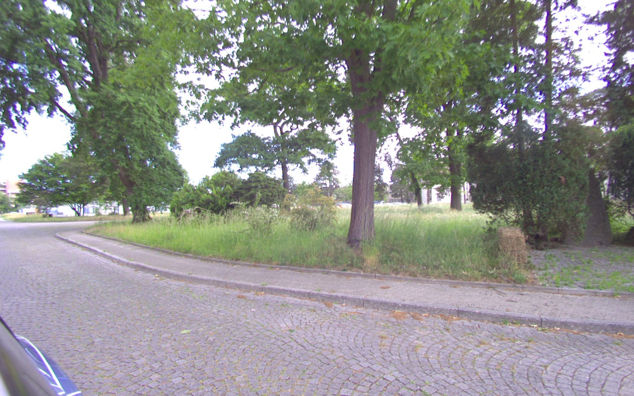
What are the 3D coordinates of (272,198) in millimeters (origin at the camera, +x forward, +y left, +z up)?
(19913, 2648, -57)

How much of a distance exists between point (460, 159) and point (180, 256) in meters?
28.8

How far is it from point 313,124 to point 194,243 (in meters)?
5.44

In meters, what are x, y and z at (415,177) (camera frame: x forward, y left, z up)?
(39.29, -11.44, 2.27)

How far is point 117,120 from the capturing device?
20.6 m

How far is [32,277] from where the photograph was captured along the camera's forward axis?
24.6 ft

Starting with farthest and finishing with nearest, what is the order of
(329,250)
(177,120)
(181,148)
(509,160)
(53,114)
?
(181,148)
(53,114)
(509,160)
(329,250)
(177,120)

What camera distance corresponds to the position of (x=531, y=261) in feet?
21.3

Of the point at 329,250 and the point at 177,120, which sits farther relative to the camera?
the point at 329,250

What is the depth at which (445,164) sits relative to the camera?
1299 inches

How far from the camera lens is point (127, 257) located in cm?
1024

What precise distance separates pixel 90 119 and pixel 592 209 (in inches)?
969

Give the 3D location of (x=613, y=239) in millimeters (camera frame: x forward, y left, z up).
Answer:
(10139, -8851, -1193)

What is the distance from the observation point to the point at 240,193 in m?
20.7

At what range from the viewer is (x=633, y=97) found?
10.5 meters

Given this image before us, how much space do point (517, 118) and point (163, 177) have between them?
24.5 meters

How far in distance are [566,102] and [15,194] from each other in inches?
2845

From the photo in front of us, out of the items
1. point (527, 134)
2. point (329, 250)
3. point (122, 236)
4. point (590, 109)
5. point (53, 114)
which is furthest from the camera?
point (53, 114)

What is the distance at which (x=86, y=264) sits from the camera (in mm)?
9709

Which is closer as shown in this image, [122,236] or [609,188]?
[609,188]

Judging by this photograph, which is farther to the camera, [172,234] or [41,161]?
[41,161]

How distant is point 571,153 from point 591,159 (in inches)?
18.8

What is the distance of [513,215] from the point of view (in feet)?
32.5
